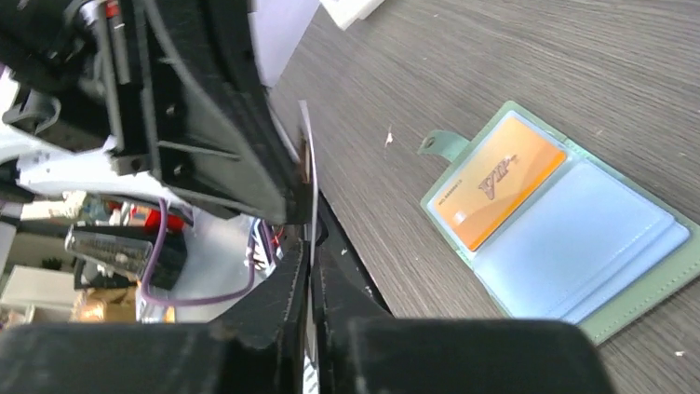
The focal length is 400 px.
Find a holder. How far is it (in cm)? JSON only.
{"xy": [572, 234], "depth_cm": 22.8}
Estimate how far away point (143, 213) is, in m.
0.83
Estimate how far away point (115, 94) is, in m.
0.19
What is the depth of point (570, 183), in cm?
23.6
